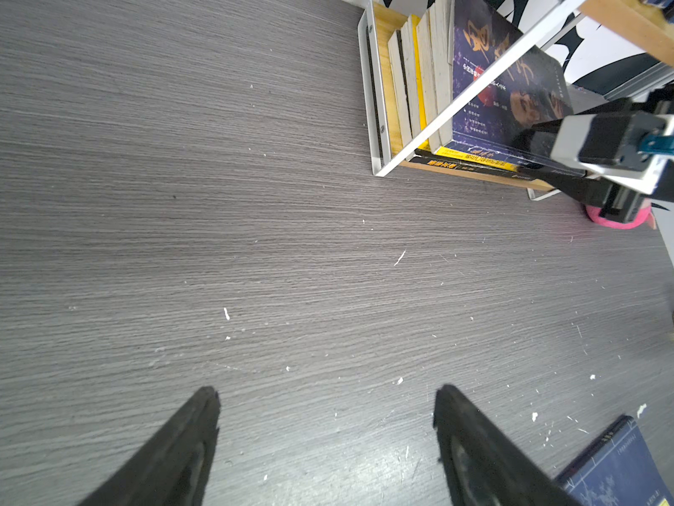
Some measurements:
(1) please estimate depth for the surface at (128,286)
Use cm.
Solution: 20.5 centimetres
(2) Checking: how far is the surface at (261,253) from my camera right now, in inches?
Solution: 9.8 inches
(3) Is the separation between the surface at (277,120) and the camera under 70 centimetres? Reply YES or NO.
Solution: YES
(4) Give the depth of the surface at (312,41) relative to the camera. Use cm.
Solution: 33.1 centimetres
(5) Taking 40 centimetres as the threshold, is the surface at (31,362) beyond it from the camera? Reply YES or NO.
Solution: NO
